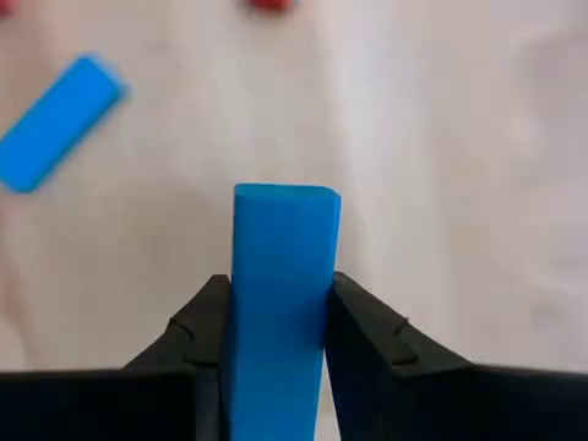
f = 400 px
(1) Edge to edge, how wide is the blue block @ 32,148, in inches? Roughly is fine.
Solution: Roughly 1 in.
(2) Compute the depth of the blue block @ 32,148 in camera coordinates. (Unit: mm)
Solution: The camera is 190 mm from the blue block @ 32,148.
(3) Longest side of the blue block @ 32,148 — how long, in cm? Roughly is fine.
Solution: Best guess, 7 cm.
